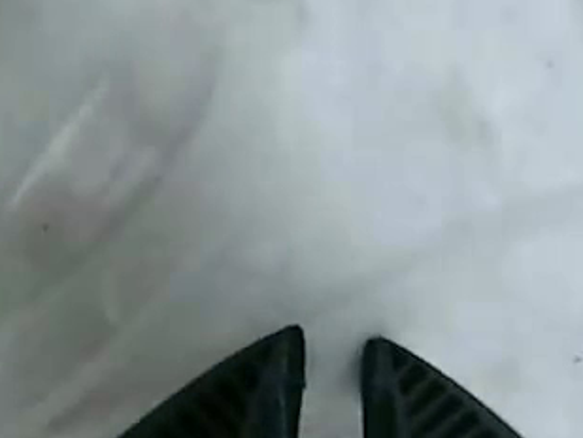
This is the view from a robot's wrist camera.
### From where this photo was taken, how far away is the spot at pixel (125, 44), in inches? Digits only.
5.4

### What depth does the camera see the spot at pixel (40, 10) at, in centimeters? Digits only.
13.5

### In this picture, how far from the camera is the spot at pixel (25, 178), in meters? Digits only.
0.143

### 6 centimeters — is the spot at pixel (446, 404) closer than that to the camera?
nope

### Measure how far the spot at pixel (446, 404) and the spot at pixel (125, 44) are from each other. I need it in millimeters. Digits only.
73

